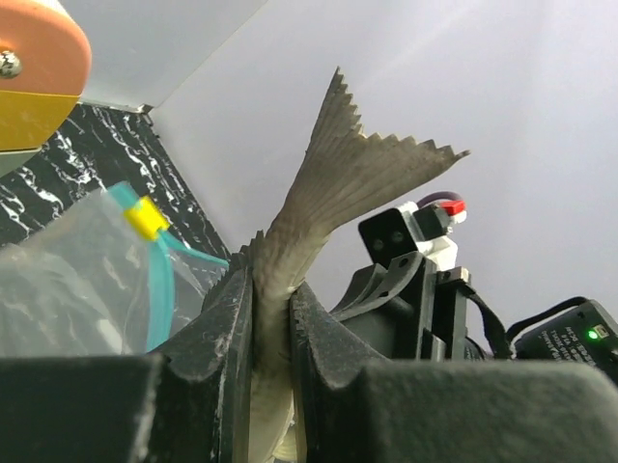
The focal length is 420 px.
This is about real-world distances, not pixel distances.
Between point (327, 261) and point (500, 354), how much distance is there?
54.3cm

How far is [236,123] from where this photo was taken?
82.3 cm

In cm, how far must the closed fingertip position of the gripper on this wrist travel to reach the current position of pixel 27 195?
47.7

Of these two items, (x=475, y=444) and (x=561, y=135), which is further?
(x=561, y=135)

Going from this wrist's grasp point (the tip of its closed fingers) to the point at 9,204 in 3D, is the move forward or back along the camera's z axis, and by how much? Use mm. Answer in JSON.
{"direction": "forward", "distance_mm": 310}

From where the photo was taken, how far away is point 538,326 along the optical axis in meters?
0.269

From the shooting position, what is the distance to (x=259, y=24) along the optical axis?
783 mm

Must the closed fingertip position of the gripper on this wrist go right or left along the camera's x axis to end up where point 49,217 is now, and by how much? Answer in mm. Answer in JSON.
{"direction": "left", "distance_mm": 312}

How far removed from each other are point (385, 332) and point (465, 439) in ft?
0.667

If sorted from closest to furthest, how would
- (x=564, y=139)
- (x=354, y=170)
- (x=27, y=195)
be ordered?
(x=354, y=170)
(x=27, y=195)
(x=564, y=139)

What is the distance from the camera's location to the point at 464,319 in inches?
9.51

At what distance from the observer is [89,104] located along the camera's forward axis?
0.690 m

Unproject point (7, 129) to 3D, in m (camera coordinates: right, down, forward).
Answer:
(-0.269, -0.091, 0.350)

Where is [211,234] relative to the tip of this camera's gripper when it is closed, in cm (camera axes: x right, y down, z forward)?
(-17.2, -1.4, 63.3)

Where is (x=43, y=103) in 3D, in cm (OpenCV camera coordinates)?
(-24.0, -11.6, 35.9)

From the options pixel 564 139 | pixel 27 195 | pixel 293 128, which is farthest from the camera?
pixel 293 128

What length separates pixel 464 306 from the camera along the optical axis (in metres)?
0.246

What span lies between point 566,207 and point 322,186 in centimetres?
66.5

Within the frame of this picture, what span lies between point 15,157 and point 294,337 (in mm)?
427

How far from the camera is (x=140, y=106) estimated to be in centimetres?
84.1

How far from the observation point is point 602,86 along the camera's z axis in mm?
628

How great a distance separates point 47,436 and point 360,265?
0.758 m

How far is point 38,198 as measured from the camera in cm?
49.6

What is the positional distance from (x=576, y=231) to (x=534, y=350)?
1.604 ft

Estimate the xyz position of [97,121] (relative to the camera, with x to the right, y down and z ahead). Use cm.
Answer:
(-36.0, -18.8, 68.2)

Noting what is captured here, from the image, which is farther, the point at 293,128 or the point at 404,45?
the point at 293,128

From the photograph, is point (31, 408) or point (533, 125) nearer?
point (31, 408)
